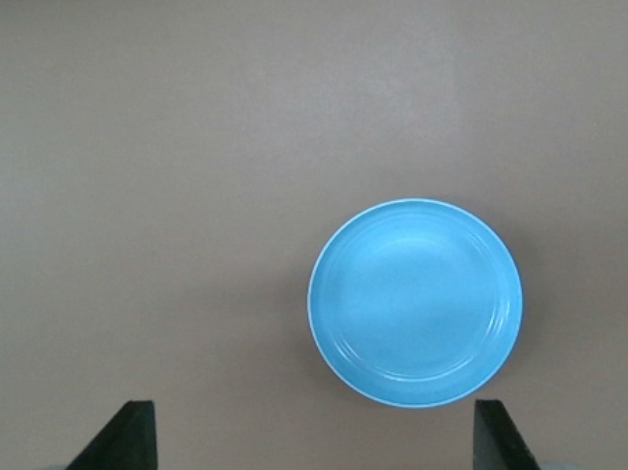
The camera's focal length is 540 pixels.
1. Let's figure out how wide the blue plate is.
Around 19.6 cm
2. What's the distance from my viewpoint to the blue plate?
Around 51.7 cm
